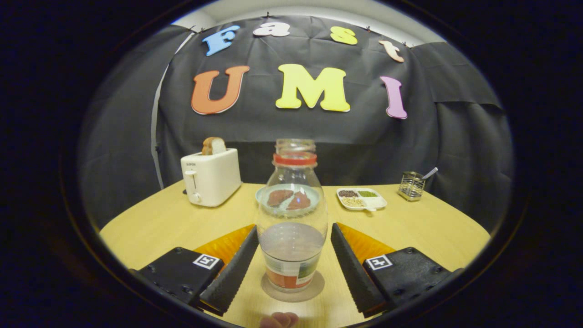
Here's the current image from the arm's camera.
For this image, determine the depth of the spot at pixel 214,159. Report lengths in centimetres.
35.7 centimetres.
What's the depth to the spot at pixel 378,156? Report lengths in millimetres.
674 millimetres.
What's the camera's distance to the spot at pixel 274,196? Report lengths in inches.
4.2 inches.
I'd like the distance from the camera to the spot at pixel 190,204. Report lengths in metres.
0.370 metres.
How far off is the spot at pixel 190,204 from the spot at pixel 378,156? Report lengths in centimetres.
83.3 centimetres.
